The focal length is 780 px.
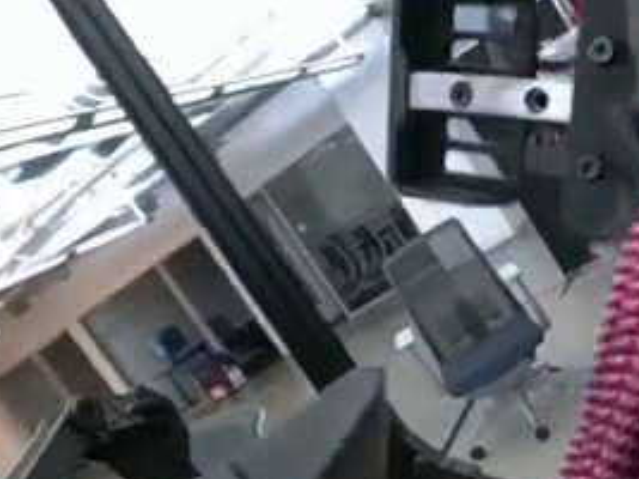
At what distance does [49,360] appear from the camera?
5.668m

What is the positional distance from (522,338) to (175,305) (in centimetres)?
287.8

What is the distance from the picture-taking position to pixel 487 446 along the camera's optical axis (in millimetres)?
3444

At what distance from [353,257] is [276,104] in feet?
4.010

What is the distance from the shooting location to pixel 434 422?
3990 millimetres

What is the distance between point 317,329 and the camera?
0.686m

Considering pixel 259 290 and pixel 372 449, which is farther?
pixel 259 290

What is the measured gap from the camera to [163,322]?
18.428 ft

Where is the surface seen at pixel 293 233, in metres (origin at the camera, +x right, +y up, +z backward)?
(-0.158, 0.037, -5.548)

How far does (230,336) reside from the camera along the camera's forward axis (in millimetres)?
5552

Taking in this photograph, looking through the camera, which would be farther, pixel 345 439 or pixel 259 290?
pixel 259 290

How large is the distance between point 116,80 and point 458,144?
52.2 centimetres

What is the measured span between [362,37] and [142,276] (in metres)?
2.291

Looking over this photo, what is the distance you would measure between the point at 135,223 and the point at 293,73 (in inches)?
59.83

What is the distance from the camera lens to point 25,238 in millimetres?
5581

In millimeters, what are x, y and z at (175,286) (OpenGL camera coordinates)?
(-968, -332, -5605)

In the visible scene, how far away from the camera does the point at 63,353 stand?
5.660 meters

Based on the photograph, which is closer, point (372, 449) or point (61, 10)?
point (372, 449)

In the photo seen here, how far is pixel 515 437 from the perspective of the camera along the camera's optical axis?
3.379 meters

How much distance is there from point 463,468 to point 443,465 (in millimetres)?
19

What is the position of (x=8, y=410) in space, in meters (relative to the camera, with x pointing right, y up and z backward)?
(-2.095, -1.183, -5.644)
